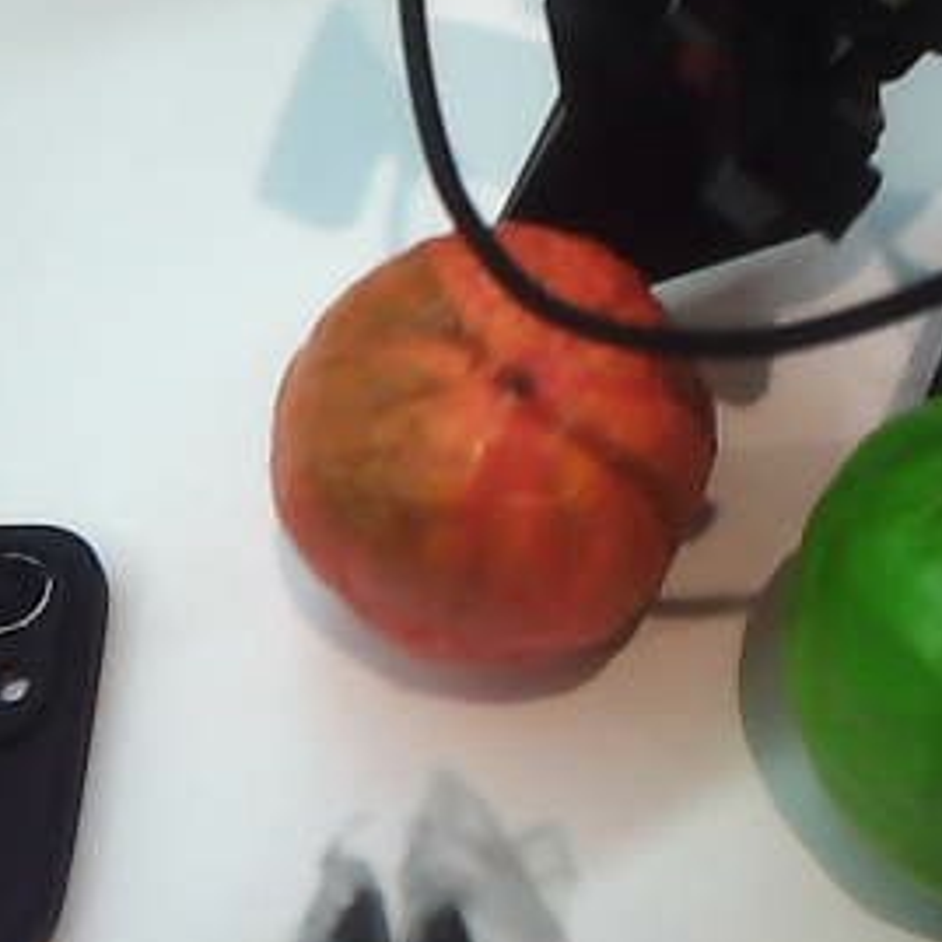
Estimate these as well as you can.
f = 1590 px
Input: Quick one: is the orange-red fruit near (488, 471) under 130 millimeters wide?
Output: Yes
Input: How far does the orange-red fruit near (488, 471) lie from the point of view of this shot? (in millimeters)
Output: 243
